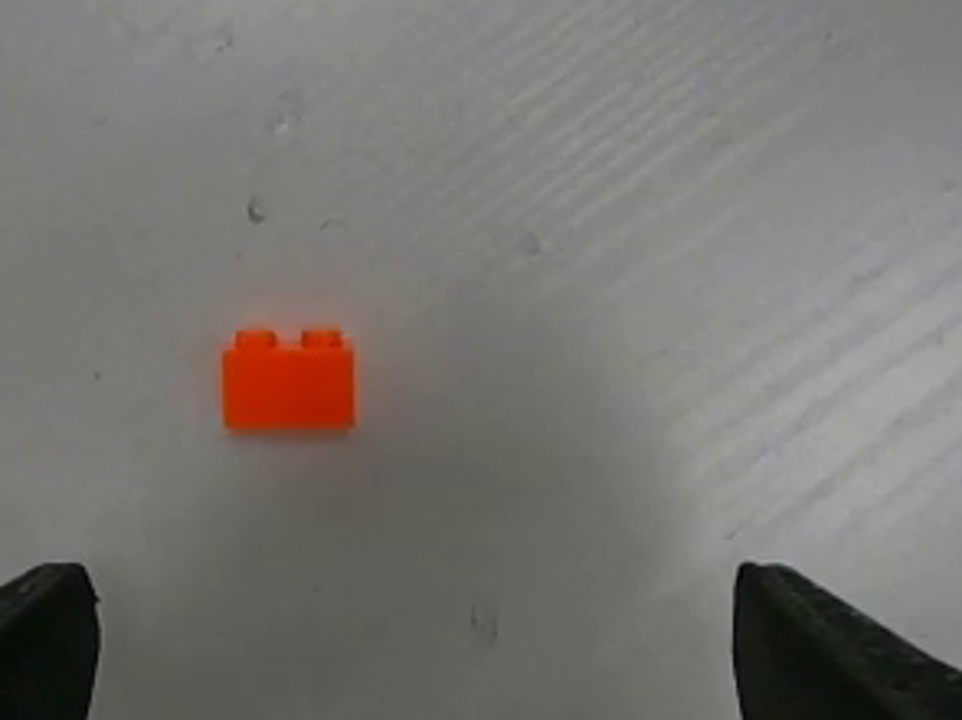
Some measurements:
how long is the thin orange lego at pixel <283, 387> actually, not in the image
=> 1.6 cm.
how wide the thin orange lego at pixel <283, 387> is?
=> 1.0 cm.
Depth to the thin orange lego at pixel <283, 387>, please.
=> 15.6 cm.
